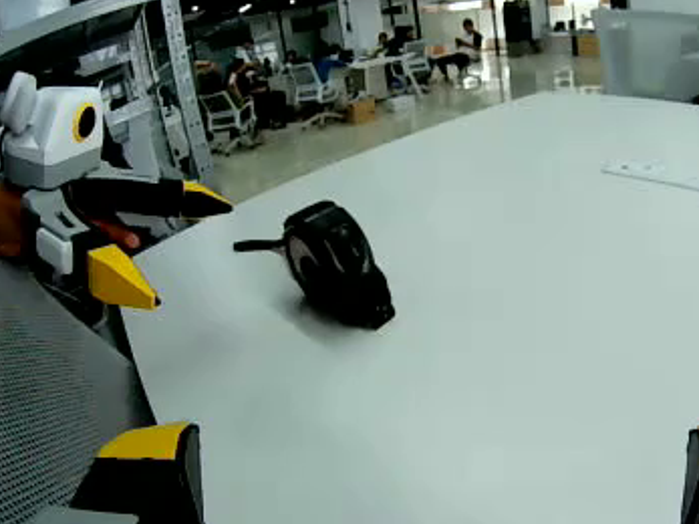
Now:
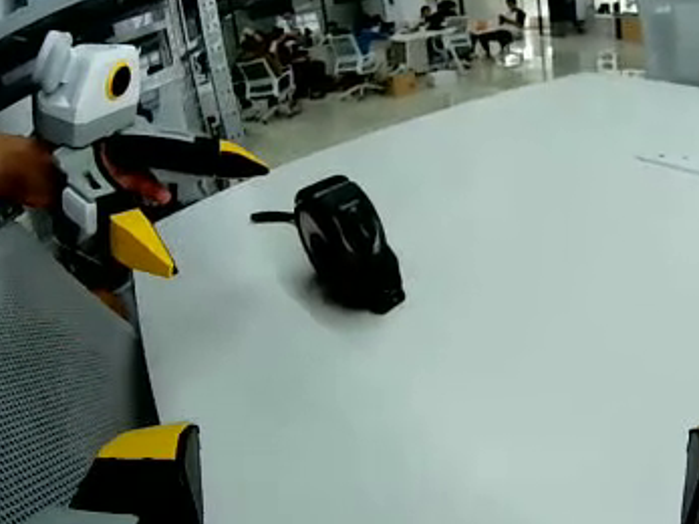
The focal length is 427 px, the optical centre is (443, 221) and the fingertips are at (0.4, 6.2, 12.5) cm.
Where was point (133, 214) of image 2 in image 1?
[111, 249]
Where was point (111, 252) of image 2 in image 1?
[89, 289]
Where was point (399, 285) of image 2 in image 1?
[389, 302]
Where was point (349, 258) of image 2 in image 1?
[341, 279]
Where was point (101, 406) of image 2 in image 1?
[102, 430]
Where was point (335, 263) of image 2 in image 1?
[325, 284]
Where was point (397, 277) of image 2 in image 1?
[387, 294]
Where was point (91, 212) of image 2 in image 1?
[67, 250]
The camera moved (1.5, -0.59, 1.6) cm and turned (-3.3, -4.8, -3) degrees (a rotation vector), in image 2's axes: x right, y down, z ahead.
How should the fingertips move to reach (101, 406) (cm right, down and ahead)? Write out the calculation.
Match in image 1: (102, 430)
Lens distortion: large, but it mostly cancels out here
With the camera's turn undone = (102, 430) rotated by (3.3, 4.8, 3) degrees = (155, 373)
Parallax in x = 155 - 101 = 54 px
Pixels from centre = 155 - 443 = -288 px
Depth = (focal length * move right - pixels from centre * move ahead) / parallax = (427 * 1.5 - (-288) * 1.6) / 54 = (640.5 - (-460.8)) / 54 = 1101.3 / 54 = 20.4 cm
Right of the camera: about -23.7 cm
Down from the camera: about 12.8 cm
From the fingertips = (right, down, depth) - fingertips = (-23.7, 12.8, 20.4) - (0.4, 6.2, 12.5) = (-24.1, 6.6, 7.9) cm
Is that point where the fingertips would close? no
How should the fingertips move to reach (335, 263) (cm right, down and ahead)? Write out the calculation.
Match in image 1: (325, 284)
Lens distortion: small
With the camera's turn undone = (325, 284) rotated by (3.3, 4.8, 3) degrees = (361, 253)
Parallax in x = 361 - 335 = 26 px
Pixels from centre = 361 - 443 = -82 px
Depth = (focal length * move right - pixels from centre * move ahead) / parallax = (427 * 1.5 - (-82) * 1.6) / 26 = (640.5 - (-131.2)) / 26 = 771.7 / 26 = 29.7 cm
Right of the camera: about -7.7 cm
Down from the camera: about 2.9 cm
From the fingertips = (right, down, depth) - fingertips = (-7.7, 2.9, 29.7) - (0.4, 6.2, 12.5) = (-8.1, -3.3, 17.2) cm
Is that point where the fingertips would close? no
